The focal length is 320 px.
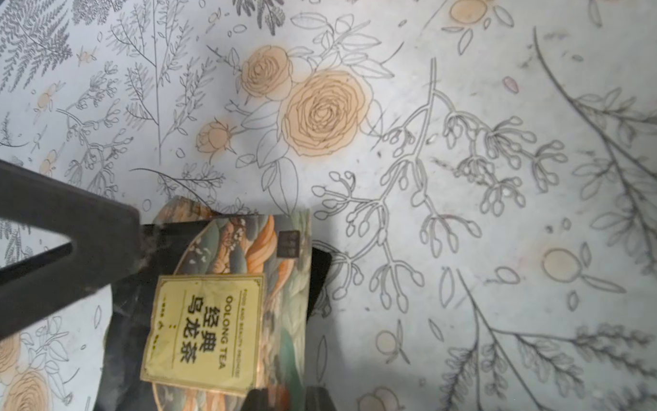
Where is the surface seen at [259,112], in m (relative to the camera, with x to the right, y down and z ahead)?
(-0.034, -0.041, 0.152)

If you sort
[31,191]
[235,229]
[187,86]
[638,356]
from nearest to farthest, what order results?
1. [31,191]
2. [638,356]
3. [235,229]
4. [187,86]

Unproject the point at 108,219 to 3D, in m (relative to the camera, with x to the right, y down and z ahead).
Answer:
(-0.057, 0.003, 0.077)

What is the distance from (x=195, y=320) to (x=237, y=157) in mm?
70

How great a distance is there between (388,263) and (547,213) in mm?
49

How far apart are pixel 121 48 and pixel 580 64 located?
23.9 cm

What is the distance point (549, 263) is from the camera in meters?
0.104

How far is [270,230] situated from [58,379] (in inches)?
5.28

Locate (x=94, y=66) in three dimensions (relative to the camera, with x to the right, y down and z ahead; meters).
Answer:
(-0.161, -0.089, 0.206)

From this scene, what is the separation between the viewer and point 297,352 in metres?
0.101

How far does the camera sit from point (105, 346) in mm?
121

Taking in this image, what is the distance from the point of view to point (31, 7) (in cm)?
26.1

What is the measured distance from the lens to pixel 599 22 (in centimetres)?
12.1

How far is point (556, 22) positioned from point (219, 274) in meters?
0.145

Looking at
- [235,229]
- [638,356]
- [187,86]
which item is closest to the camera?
[638,356]

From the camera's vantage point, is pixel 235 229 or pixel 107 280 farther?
pixel 235 229

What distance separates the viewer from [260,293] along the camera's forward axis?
0.363 ft

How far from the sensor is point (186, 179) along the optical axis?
154 mm

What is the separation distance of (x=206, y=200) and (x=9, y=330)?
0.089 meters

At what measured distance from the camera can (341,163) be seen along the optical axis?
0.433 feet

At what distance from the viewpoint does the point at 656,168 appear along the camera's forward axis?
0.343 ft

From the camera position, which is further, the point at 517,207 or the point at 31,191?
the point at 517,207

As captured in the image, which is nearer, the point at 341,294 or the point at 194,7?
the point at 341,294
